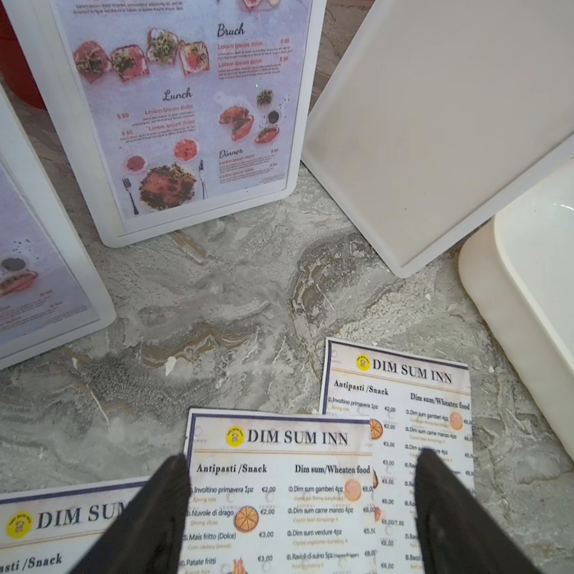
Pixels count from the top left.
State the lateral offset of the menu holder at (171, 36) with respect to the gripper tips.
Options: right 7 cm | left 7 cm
left 7 cm
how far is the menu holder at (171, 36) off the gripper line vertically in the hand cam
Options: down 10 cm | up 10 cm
up 10 cm
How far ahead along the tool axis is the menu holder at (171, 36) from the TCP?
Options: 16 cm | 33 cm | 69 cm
16 cm
